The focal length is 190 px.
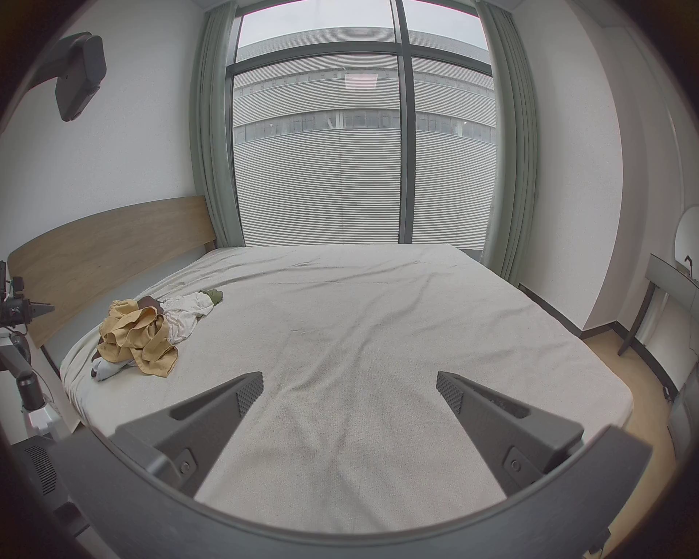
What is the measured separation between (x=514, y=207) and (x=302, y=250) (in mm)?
1666

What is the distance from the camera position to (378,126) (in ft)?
3.85

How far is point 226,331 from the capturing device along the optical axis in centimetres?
50.6

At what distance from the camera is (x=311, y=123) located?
116.8cm

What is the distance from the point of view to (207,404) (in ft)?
0.17

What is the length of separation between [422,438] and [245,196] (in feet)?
5.89

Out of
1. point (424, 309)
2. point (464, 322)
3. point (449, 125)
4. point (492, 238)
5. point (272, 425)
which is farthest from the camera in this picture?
point (492, 238)

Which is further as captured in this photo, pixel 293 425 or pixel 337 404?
pixel 337 404

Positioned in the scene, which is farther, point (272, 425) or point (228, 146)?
point (228, 146)

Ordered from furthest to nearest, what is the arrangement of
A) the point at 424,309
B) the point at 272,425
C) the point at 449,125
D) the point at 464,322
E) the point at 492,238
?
the point at 492,238, the point at 449,125, the point at 424,309, the point at 464,322, the point at 272,425

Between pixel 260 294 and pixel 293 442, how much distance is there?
22.21 inches

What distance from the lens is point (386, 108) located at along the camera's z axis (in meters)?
1.11

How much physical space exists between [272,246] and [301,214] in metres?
0.34

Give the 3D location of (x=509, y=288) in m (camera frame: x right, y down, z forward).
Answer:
(0.731, 0.038, 0.697)

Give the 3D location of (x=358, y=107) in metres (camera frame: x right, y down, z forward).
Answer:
(0.076, -1.306, 1.110)

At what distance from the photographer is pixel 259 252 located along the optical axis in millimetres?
1269

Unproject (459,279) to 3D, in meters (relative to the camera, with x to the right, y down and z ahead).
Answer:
(0.506, -0.005, 0.790)

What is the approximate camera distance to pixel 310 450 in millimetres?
235

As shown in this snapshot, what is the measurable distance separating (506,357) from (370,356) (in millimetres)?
350

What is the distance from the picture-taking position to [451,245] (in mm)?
1334

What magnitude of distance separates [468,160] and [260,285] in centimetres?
164.1

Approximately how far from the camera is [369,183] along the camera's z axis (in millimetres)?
1353

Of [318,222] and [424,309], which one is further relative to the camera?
[318,222]
